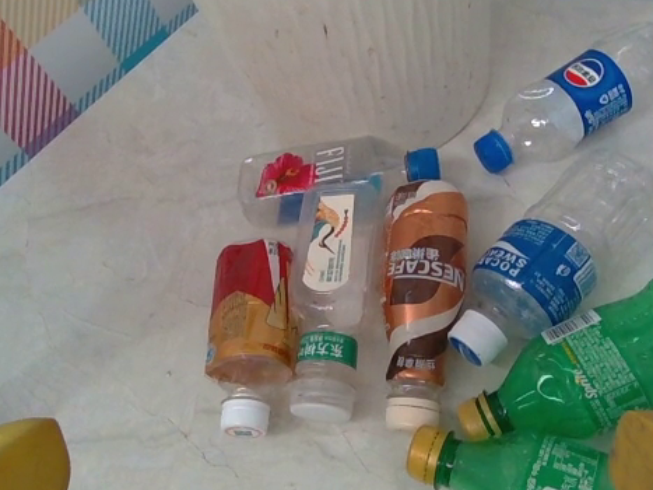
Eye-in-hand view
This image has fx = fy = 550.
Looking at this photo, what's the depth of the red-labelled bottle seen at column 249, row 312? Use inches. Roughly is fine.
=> 14 inches
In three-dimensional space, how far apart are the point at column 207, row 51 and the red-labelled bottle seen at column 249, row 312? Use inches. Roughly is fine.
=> 17 inches
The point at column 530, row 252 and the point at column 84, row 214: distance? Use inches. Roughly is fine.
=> 17 inches
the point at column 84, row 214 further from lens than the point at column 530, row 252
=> yes
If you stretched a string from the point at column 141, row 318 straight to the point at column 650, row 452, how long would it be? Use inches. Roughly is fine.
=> 17 inches
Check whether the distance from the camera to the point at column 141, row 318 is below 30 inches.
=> yes
